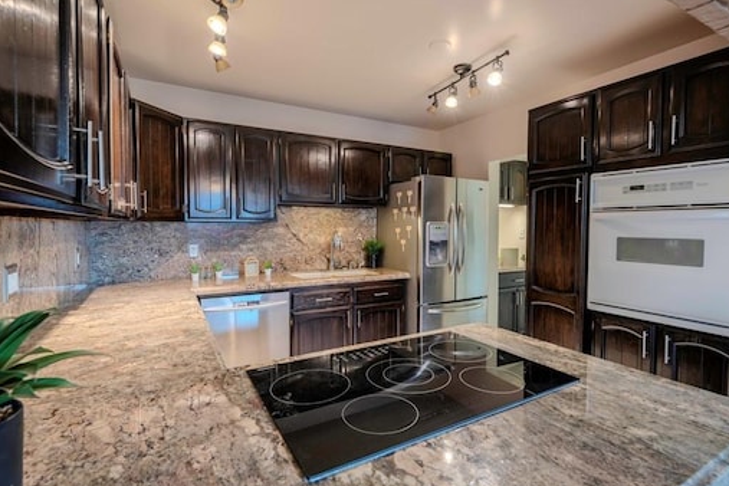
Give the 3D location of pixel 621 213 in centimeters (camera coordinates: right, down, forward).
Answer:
(148, -17, 202)

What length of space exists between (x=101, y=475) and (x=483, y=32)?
2.49 m

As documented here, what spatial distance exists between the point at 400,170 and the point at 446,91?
3.10 feet

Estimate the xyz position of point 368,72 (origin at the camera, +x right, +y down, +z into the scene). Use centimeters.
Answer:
(4, -130, 273)

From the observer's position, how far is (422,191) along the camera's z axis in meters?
3.20

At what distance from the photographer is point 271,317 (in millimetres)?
2869

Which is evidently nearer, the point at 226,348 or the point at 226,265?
the point at 226,348

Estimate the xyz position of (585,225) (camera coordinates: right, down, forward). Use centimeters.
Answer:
(139, -11, 222)

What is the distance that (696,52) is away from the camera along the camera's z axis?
2.09 m

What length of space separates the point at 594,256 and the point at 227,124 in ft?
9.54

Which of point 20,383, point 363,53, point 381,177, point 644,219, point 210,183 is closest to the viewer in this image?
point 20,383

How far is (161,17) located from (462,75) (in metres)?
1.98

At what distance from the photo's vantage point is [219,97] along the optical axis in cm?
323

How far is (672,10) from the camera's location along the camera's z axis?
1.83 metres

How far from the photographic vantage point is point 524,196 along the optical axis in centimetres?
418

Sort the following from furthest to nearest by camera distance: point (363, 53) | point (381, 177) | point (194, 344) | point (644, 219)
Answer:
point (381, 177) > point (363, 53) > point (644, 219) > point (194, 344)

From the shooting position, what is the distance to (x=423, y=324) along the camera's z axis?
327 centimetres

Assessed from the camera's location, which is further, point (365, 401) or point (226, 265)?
point (226, 265)

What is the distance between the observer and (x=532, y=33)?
83.1 inches

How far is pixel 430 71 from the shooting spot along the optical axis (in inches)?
106

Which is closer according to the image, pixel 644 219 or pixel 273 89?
pixel 644 219

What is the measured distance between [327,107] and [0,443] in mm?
3448

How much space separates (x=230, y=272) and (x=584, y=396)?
9.78 feet
